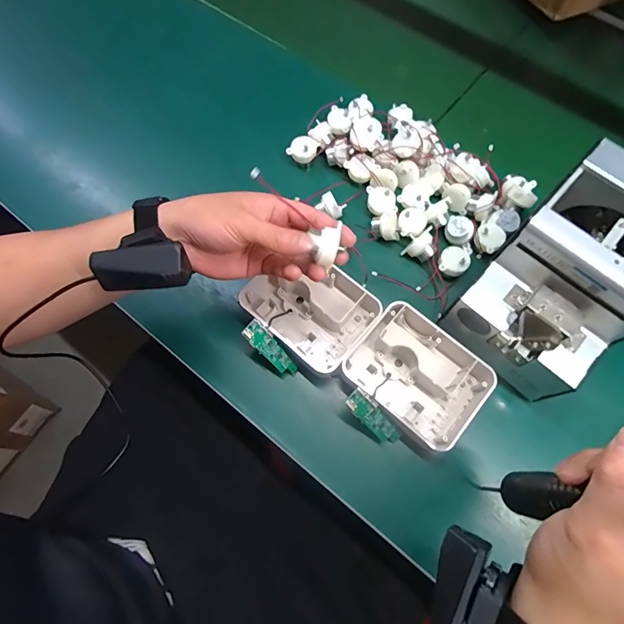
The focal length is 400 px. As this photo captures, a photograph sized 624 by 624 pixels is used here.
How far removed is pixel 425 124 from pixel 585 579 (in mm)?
485

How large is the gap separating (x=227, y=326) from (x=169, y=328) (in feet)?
0.21

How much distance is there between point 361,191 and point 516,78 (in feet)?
1.16

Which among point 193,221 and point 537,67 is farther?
point 537,67

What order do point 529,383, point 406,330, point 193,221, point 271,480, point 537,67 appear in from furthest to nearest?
point 537,67, point 271,480, point 406,330, point 529,383, point 193,221

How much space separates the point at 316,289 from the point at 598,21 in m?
0.66

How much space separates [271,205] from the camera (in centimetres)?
34.6

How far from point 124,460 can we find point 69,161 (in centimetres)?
65.2

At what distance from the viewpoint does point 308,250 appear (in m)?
0.31

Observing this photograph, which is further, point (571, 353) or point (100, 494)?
point (100, 494)

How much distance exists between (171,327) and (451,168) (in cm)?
37.1

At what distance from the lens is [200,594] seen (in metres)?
0.43

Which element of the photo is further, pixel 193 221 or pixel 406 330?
pixel 406 330

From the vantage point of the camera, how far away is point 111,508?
446 millimetres

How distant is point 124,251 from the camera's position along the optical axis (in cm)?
30.8

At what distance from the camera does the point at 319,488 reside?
483mm

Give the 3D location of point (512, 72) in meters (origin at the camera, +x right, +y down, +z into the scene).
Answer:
(0.312, -0.372, 0.620)

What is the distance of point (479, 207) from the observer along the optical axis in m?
0.47

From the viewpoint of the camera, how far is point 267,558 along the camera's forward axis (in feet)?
1.48

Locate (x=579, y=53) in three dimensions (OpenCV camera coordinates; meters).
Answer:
(0.450, -0.434, 0.670)

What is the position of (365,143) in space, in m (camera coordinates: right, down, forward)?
(0.065, -0.204, 0.481)

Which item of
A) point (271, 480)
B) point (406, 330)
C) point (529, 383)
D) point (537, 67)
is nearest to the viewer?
point (529, 383)

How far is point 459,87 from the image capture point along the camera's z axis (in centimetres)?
58.9
